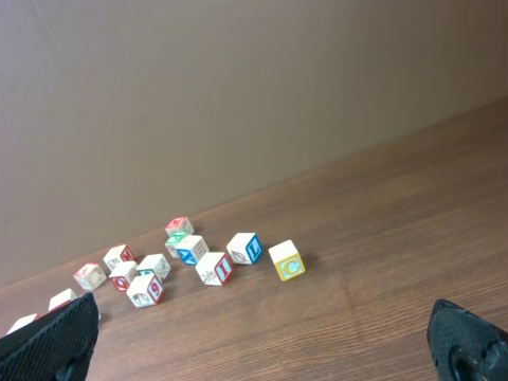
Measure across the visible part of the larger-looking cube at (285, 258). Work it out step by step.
True span ≈ 4.0 cm
Edges: (279, 243), (294, 276)
Span in pixels = sqrt((294 - 279)^2 + (276 - 243)^2) = 36 px
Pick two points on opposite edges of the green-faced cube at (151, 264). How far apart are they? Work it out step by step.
True span ≈ 4.1 cm
Edges: (141, 262), (170, 269)
Span in pixels = sqrt((170 - 141)^2 + (269 - 262)^2) = 30 px
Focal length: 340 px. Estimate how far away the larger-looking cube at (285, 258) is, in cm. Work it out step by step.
Depth = focal length * true span / span in pixels = 340 * 4.0 / 36 = 37.8 cm
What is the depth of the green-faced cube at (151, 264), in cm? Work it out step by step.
Depth = focal length * true span / span in pixels = 340 * 4.1 / 30 = 46.5 cm
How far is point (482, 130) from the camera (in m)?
0.53
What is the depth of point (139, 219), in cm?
65.1
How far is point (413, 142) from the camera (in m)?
0.58
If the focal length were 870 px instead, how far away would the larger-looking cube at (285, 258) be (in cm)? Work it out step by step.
Depth = focal length * true span / span in pixels = 870 * 4.0 / 36 = 96.7 cm
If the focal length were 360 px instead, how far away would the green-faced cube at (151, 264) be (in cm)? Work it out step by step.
Depth = focal length * true span / span in pixels = 360 * 4.1 / 30 = 49.2 cm
